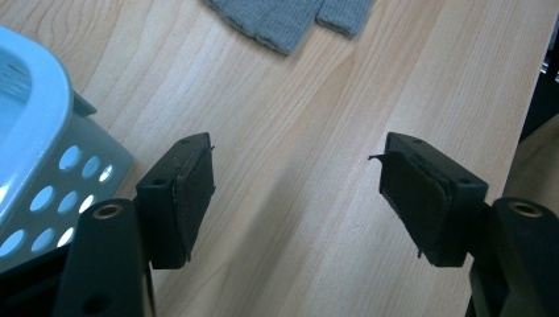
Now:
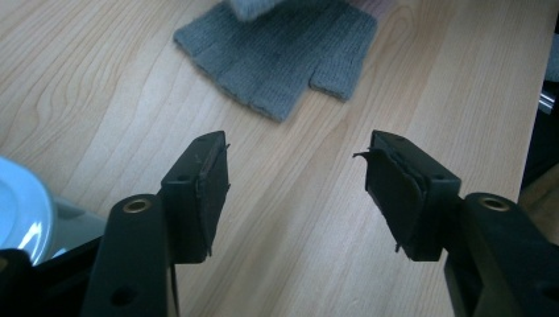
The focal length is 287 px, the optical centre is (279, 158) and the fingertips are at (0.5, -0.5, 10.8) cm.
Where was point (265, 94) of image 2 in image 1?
[271, 26]
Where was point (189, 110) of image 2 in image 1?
[193, 42]
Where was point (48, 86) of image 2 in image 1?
[47, 12]
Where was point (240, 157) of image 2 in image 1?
[245, 90]
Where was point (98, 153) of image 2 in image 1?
[103, 81]
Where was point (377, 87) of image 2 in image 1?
[385, 25]
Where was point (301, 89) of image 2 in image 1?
[308, 22]
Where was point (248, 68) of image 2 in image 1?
out of view
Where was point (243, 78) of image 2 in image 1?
[249, 9]
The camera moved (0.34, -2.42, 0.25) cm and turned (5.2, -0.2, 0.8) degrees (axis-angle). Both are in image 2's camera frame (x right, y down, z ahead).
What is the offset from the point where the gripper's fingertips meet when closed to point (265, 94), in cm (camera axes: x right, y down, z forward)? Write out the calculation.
In image 1: (271, 26)
Lens distortion: small
Corrected for the turn = (271, 26) rotated by (-5.2, 0.2, -0.8) degrees = (271, 56)
Parallax in y = 56 - 94 = -38 px
Pixels from centre = 56 - 158 = -102 px
Depth = (focal length * move down - pixels from centre * move ahead) / parallax = (287 * (-2.42) - (-102) * 0.25) / (-38) = (-694.54 - (-25.5)) / (-38) = -669.04 / (-38) = 17.6 cm
Right of the camera = (x - centre x) * depth / focal length = (265 - 279) * 17.6 / 287 = -0.9 cm
Down from the camera = (y - centre y) * depth / focal length = (94 - 158) * 17.6 / 287 = -3.9 cm
From the fingertips = (right, down, depth) - fingertips = (-0.9, -3.9, 17.6) - (0.5, -0.5, 10.8) = (-1.4, -3.4, 6.8) cm
Is that point where the fingertips would close? no
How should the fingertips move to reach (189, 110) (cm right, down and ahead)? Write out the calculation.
In image 1: (193, 42)
Lens distortion: small
Corrected for the turn = (193, 42) rotated by (-5.2, 0.2, -0.8) degrees = (195, 73)
Parallax in y = 73 - 110 = -37 px
Pixels from centre = 73 - 158 = -85 px
Depth = (focal length * move down - pixels from centre * move ahead) / parallax = (287 * (-2.42) - (-85) * 0.25) / (-37) = (-694.54 - (-21.25)) / (-37) = -673.29 / (-37) = 18.2 cm
Right of the camera = (x - centre x) * depth / focal length = (189 - 279) * 18.2 / 287 = -5.7 cm
Down from the camera = (y - centre y) * depth / focal length = (110 - 158) * 18.2 / 287 = -3.0 cm
From the fingertips = (right, down, depth) - fingertips = (-5.7, -3.0, 18.2) - (0.5, -0.5, 10.8) = (-6.2, -2.5, 7.4) cm
Is that point where the fingertips would close? no
